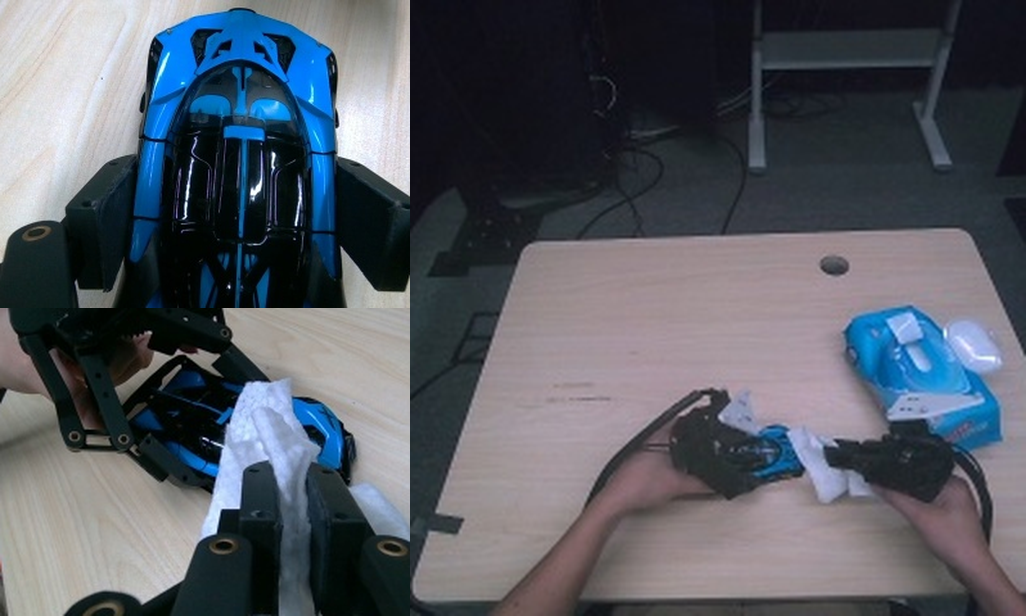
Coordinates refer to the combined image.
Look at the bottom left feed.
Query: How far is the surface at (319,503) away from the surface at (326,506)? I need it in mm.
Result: 3 mm
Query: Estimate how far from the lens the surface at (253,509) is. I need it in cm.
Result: 7.7 cm
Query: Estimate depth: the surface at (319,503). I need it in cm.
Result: 7.9 cm
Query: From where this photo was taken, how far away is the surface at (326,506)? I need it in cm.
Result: 7.6 cm
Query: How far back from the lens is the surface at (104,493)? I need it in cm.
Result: 24.6 cm
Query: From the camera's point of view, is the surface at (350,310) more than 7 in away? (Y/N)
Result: Y
